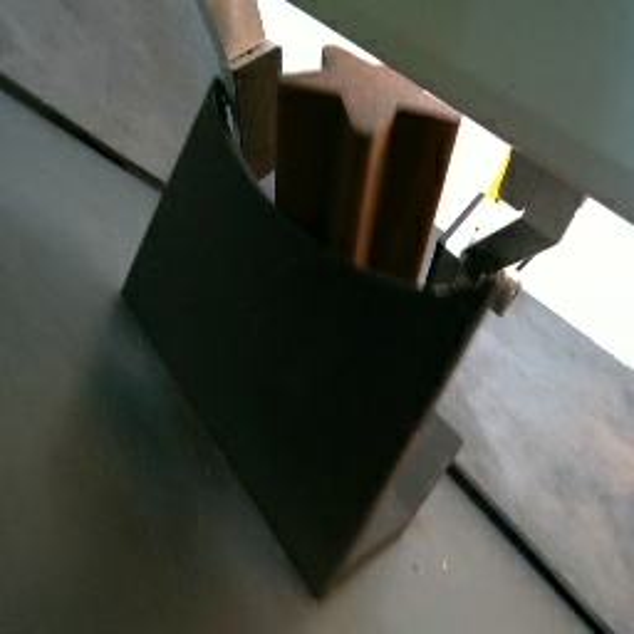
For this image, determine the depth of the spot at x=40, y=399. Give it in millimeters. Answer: 87
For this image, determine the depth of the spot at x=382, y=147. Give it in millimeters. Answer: 107
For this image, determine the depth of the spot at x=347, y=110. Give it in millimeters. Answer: 103
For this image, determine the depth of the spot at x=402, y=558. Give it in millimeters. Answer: 146
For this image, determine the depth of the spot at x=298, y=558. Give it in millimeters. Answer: 104
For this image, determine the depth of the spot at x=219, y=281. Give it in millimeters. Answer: 133
